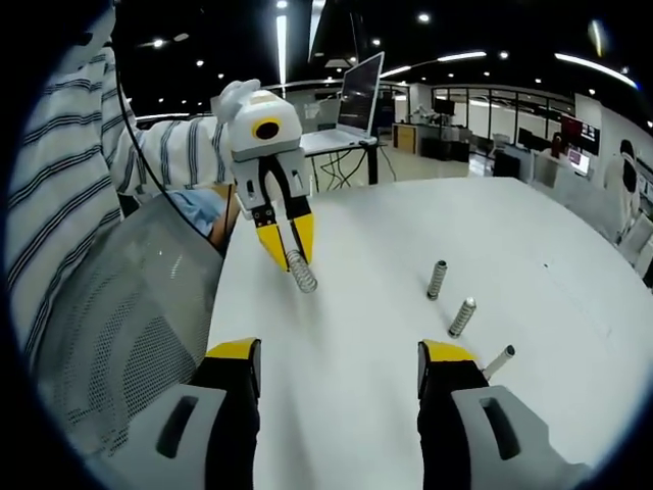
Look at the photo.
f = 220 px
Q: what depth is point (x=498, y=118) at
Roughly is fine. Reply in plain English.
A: Point (x=498, y=118) sits about 3.4 meters away.
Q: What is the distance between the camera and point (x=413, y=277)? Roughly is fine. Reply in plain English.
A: The camera is 0.3 meters from point (x=413, y=277).
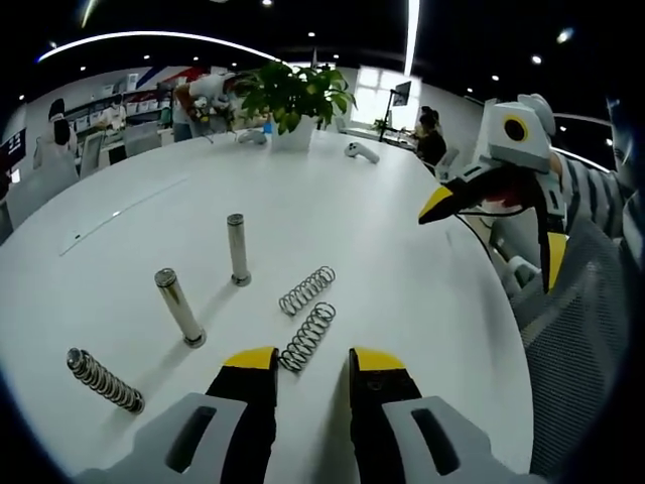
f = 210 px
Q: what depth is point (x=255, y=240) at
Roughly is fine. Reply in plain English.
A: Point (x=255, y=240) sits about 0.2 meters away.
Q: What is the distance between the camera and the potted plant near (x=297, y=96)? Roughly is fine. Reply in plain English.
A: The camera is 0.5 meters from the potted plant near (x=297, y=96).
